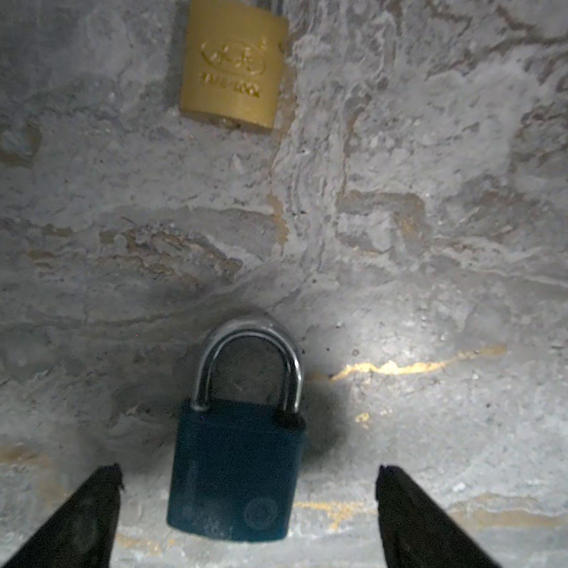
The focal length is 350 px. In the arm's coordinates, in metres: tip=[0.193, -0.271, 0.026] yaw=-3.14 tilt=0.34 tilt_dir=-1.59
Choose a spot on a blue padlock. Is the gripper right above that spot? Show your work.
Blue padlock: at (234, 475)
Where the gripper would land: (247, 479)
Error right in the image ≈ -0.004 m
Error up in the image ≈ 0.002 m
Image right, in the arm's axes = (cos(yaw), sin(yaw)) = (cos(-3.14), sin(-3.14)) = (-1.000, -0.002)
Image up, in the arm's axes = (-sin(yaw), cos(yaw)) = (0.002, -1.000)
Move = error right × image right + error up × image up = -0.004 × (-1.000, -0.002) + 0.002 × (0.002, -1.000) = (0.004, -0.002) m
New position = tip + move = (0.193, -0.271) + (0.004, -0.002) = (0.197, -0.273) m
Distance to move = √(0.004² + (-0.002)²) = 0.004 m
Lined up (within 0.02 m)? 0.004 < 0.02, so yes
